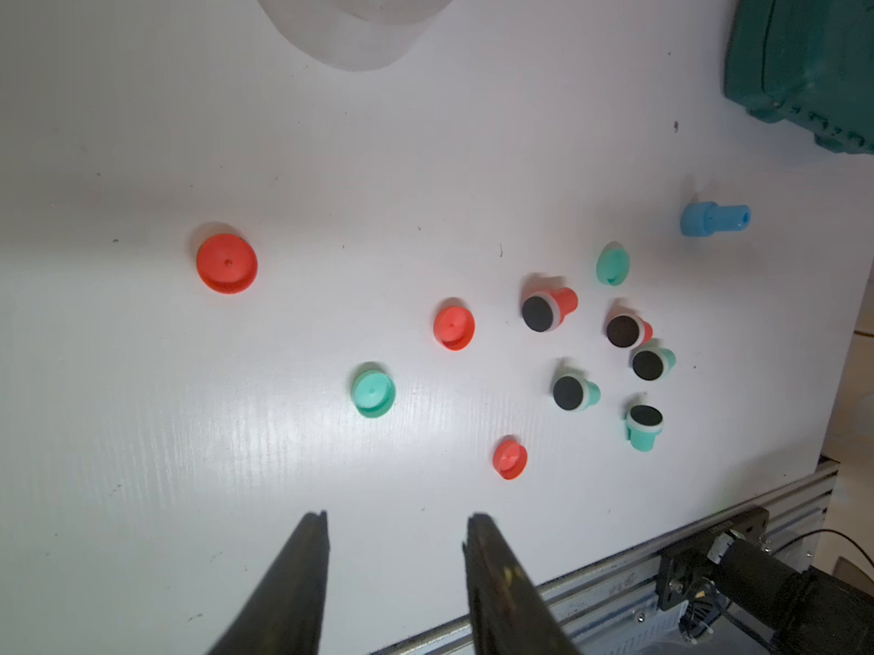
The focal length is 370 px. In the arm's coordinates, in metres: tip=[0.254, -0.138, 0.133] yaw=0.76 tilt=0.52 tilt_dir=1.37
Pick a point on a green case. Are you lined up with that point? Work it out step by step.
Green case: at (825, 63)
Spot straight below the gripper: (305, 383)
Offset right in the picture ~ 0.345 m
Offset up in the picture ~ 0.183 m
Picture right, in the arm's axes = (cos(yaw), sin(yaw)) = (cos(0.76), sin(0.76)) = (0.725, 0.689)
Picture up, in the arm's axes = (-sin(yaw), cos(yaw)) = (-0.689, 0.725)
Move = offset right * picture right + offset up * picture up = 0.345 * (0.725, 0.689) + 0.183 * (-0.689, 0.725) = (0.124, 0.370) m
New position = tip + move = (0.254, -0.138) + (0.124, 0.370) = (0.378, 0.232) m
Distance to move = sqrt(0.124**2 + 0.370**2) = 0.390 m
Lined up (within 0.02 m)? 0.390 >= 0.02, so no
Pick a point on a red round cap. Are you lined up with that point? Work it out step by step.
Red round cap: at (225, 253)
Spot straight below the gripper: (305, 383)
Offset right in the picture ~ -0.036 m
Offset up in the picture ~ 0.067 m
Picture right, in the arm's axes = (cos(yaw), sin(yaw)) = (cos(0.76), sin(0.76)) = (0.725, 0.689)
Picture up, in the arm's axes = (-sin(yaw), cos(yaw)) = (-0.689, 0.725)
Move = offset right * picture right + offset up * picture up = -0.036 * (0.725, 0.689) + 0.067 * (-0.689, 0.725) = (-0.072, 0.024) m
New position = tip + move = (0.254, -0.138) + (-0.072, 0.024) = (0.182, -0.114) m
Distance to move = sqrt((-0.072)**2 + 0.024**2) = 0.076 m
Lined up (within 0.02 m)? 0.076 >= 0.02, so no
